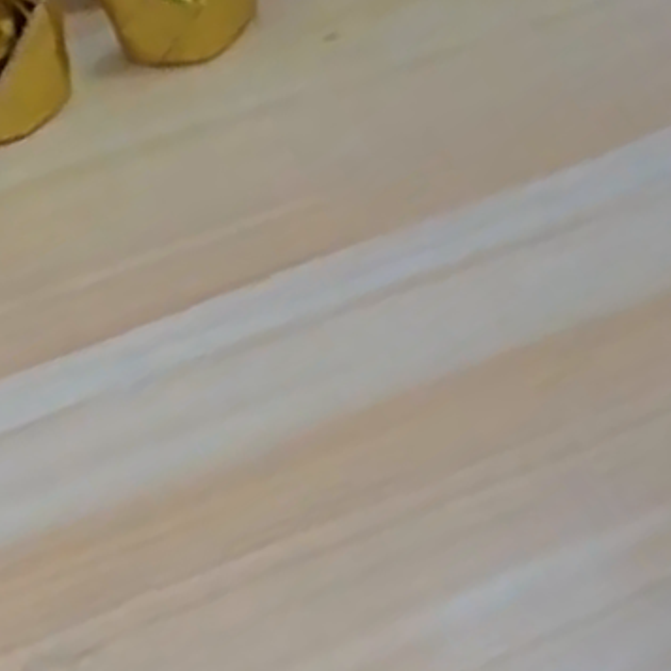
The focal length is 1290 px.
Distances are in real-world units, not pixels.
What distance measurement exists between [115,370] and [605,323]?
0.128 m

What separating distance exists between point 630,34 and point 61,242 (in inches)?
7.47

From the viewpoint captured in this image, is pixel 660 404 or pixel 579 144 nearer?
pixel 660 404

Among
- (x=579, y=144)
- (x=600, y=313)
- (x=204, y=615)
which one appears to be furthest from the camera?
(x=579, y=144)

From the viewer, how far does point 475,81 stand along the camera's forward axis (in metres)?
0.400

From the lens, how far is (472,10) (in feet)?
1.389

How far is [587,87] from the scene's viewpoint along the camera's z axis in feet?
1.281

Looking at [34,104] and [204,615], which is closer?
[204,615]

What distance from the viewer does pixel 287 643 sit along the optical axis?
28.9cm

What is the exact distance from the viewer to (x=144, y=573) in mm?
306

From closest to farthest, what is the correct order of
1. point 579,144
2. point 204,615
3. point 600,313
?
1. point 204,615
2. point 600,313
3. point 579,144

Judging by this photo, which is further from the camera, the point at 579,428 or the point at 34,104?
the point at 34,104

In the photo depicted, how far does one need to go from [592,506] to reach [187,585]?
94mm

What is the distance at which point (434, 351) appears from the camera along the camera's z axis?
33.3 centimetres

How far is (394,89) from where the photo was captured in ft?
1.324

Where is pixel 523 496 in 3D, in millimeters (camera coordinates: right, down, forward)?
(44, 37, 305)

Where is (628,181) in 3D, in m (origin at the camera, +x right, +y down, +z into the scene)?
(0.084, -0.044, 0.364)

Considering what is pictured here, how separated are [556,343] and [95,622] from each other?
13.0cm

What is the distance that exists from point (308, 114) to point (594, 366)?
133mm

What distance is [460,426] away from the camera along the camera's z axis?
318 mm

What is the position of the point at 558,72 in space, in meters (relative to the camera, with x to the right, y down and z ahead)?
(0.070, -0.083, 0.397)

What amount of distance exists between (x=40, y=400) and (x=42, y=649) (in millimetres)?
69

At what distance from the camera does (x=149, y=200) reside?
38.6 centimetres
